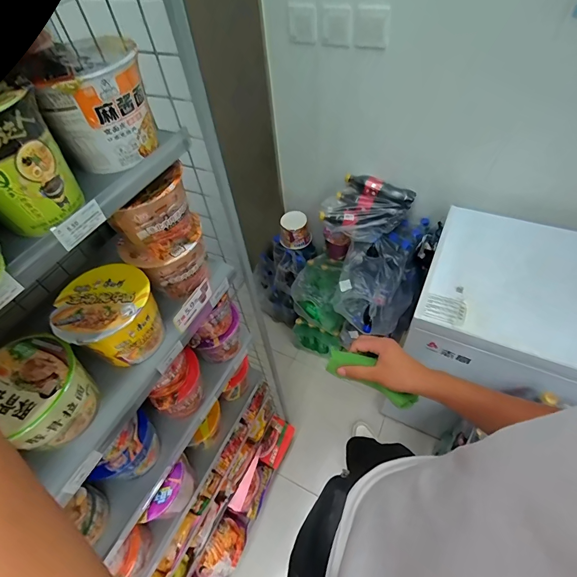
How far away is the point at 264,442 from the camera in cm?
134.2

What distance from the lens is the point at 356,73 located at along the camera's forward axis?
3.556 feet

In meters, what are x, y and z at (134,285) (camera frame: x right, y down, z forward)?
(-0.222, -0.005, 0.490)

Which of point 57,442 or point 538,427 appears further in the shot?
point 57,442

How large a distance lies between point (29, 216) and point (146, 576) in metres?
0.837

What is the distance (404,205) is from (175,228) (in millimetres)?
865

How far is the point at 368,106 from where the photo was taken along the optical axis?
1.253 meters

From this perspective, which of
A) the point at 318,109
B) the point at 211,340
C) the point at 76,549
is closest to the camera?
the point at 76,549

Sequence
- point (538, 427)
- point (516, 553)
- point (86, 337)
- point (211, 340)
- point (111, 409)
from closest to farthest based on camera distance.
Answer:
point (516, 553)
point (538, 427)
point (86, 337)
point (111, 409)
point (211, 340)

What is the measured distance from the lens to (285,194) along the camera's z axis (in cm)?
154.4

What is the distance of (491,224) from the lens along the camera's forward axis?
1.042m

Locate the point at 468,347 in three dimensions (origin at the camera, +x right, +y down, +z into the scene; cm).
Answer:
(47.6, 15.7, 90.3)

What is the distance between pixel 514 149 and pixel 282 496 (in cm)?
162.3

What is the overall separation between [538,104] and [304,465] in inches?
61.81

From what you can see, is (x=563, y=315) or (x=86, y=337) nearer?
(x=86, y=337)

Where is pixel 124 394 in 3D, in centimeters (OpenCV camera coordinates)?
(-27.1, 17.5, 56.6)

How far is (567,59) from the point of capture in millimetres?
874

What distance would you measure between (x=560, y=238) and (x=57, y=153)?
3.906 ft

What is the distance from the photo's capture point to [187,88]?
40.9cm

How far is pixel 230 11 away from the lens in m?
1.002

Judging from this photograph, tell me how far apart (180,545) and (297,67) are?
144.0 centimetres

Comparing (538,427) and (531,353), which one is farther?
(531,353)

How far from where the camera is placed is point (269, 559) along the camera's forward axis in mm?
1300
